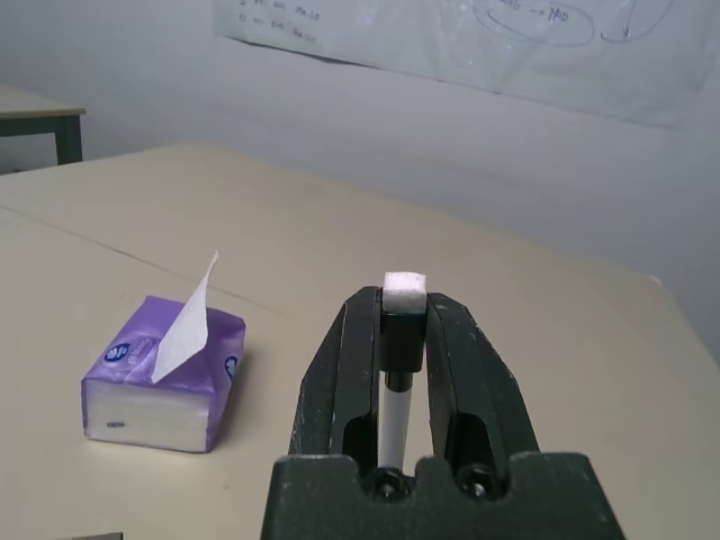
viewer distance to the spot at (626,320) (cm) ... 73.7
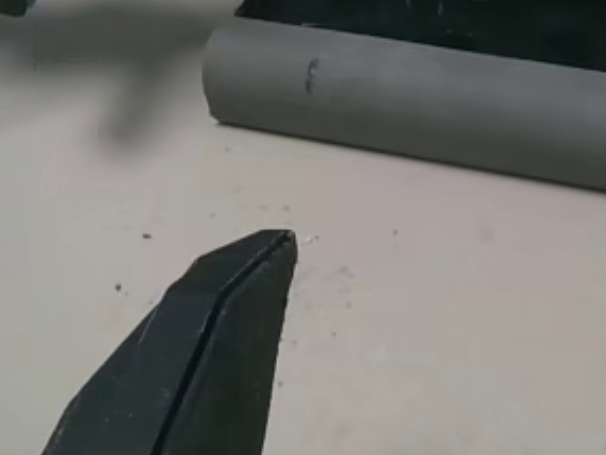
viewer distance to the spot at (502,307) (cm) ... 19.6
